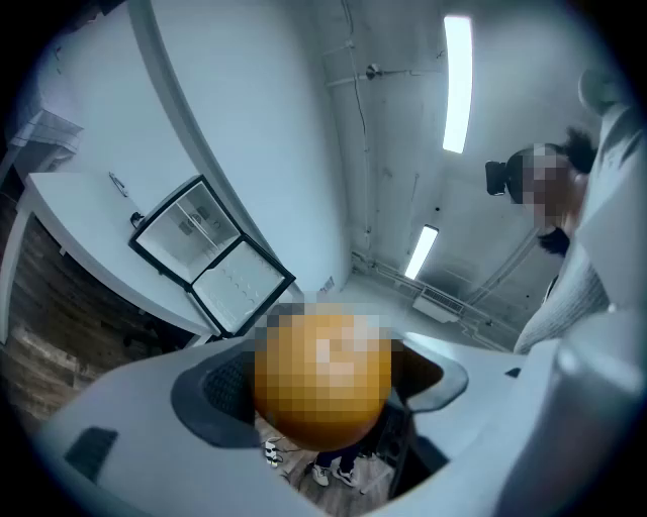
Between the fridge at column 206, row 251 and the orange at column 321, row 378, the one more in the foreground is the orange.
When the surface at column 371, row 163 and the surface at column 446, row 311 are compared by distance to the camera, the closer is the surface at column 371, row 163.
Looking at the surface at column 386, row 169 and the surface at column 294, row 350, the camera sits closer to the surface at column 294, row 350.
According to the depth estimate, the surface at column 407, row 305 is 3.39 meters from the camera.
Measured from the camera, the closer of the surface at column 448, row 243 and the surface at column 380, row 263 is the surface at column 448, row 243.
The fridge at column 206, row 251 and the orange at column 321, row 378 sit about 1.06 meters from each other.
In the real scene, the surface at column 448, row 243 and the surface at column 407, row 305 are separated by 1.85 meters, point to point.
